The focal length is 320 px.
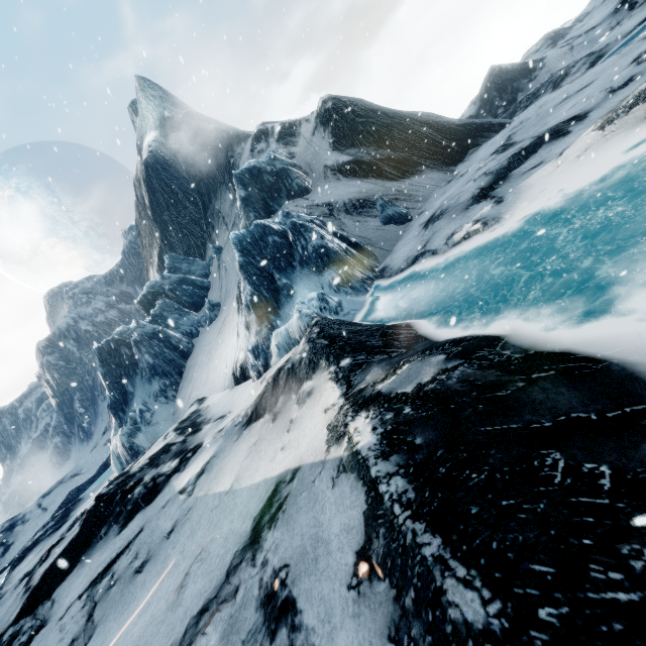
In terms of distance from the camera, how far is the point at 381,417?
4.04 meters

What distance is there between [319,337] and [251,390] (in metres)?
5.94

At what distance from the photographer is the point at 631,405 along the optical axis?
2.85m

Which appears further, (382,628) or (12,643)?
(12,643)

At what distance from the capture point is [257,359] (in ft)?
45.8

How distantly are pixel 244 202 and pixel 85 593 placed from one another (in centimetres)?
2098

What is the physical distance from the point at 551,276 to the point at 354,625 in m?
6.14

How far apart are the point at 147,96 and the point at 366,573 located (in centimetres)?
5669

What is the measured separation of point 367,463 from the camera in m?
3.50

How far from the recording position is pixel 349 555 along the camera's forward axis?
9.55 ft

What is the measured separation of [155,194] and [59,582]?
37.6 m

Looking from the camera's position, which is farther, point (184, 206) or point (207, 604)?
point (184, 206)

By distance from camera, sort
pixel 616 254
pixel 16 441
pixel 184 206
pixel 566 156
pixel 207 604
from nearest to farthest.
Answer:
pixel 207 604, pixel 616 254, pixel 566 156, pixel 184 206, pixel 16 441

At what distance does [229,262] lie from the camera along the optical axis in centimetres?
2856

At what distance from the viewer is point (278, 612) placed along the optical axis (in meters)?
3.09

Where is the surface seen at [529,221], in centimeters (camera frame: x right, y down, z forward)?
(520, -256, 814)

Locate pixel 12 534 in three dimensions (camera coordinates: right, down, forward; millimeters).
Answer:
(-29249, 19927, 30438)

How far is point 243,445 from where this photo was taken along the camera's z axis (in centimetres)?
801

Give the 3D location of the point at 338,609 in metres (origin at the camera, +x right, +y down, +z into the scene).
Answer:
(0.13, 2.33, 2.63)

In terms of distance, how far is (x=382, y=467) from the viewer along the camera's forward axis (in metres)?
3.30

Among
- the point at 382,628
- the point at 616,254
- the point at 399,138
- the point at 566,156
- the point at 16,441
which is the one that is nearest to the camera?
the point at 382,628

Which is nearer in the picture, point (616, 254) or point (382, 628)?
point (382, 628)

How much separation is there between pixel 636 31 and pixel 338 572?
1106 inches
